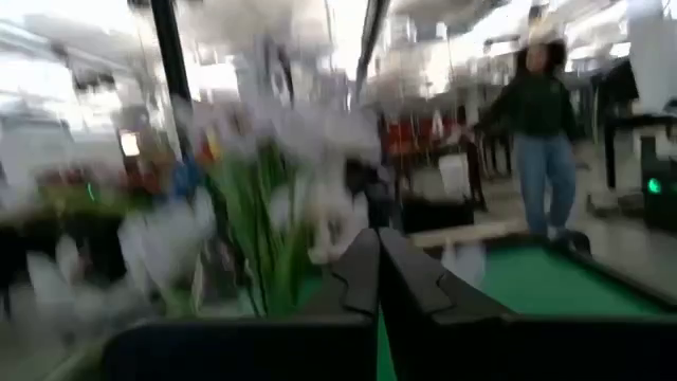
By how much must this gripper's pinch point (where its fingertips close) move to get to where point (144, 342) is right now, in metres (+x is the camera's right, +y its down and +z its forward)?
(-0.030, -0.003, -0.076)

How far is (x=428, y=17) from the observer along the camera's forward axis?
12.405ft

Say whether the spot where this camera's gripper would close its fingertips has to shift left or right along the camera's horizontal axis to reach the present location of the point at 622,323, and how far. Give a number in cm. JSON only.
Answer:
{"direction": "right", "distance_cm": 1.9}

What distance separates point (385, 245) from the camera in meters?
0.092

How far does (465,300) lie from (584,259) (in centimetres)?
77.7

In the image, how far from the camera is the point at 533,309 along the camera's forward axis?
522 millimetres

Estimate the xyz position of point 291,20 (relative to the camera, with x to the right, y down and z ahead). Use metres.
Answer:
(-0.481, -1.746, 3.581)

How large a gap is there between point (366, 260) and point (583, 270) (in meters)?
0.718

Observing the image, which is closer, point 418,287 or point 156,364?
point 156,364

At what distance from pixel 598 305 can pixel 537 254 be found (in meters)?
0.236

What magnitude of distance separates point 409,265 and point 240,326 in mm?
53

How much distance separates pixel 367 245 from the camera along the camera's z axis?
93 millimetres

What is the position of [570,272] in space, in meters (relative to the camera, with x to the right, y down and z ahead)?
(0.428, 0.156, 0.625)

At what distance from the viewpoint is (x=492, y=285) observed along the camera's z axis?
0.624 metres

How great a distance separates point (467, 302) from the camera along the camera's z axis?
0.063 m

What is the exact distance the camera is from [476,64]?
372.9 centimetres

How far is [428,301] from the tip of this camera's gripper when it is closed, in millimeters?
46

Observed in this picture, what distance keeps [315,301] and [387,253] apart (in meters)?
0.028

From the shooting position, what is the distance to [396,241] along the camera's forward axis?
0.312ft

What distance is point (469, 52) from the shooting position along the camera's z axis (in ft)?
12.263

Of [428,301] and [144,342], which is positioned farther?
[428,301]

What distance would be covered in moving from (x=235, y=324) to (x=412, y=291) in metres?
0.044

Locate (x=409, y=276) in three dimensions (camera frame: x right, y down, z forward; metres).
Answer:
(0.016, 0.019, 0.074)

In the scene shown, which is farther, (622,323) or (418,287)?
(418,287)
